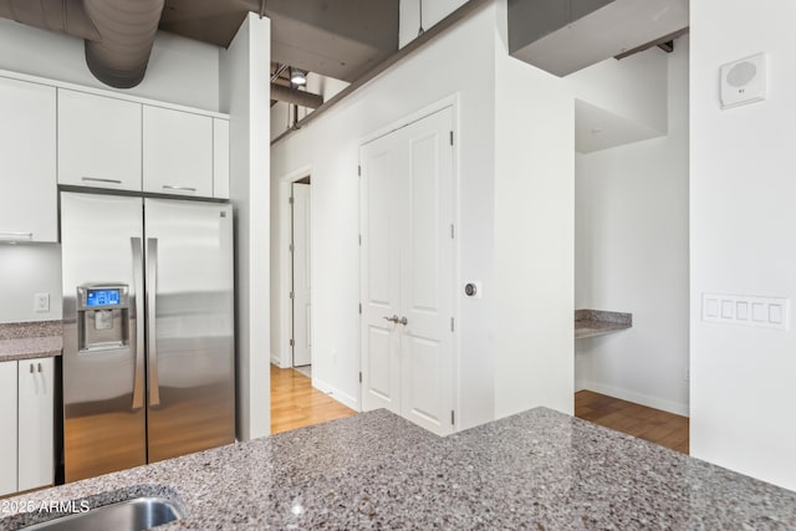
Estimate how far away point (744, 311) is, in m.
1.605
